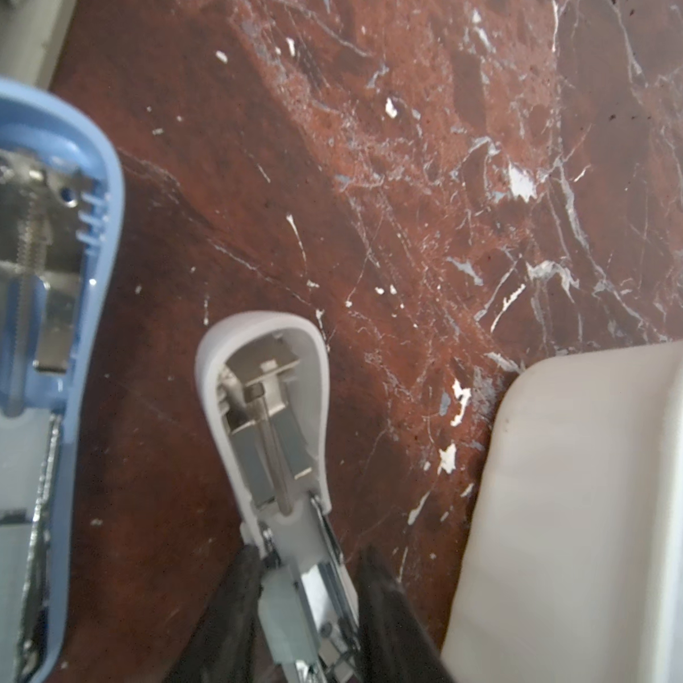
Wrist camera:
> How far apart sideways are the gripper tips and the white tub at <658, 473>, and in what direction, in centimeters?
Something like 9.1cm right.
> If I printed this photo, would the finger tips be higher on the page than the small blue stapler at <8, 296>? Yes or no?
No.
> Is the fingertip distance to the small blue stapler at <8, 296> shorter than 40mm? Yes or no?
no
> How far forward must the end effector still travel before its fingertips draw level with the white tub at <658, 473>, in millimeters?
11mm from the fingertips.
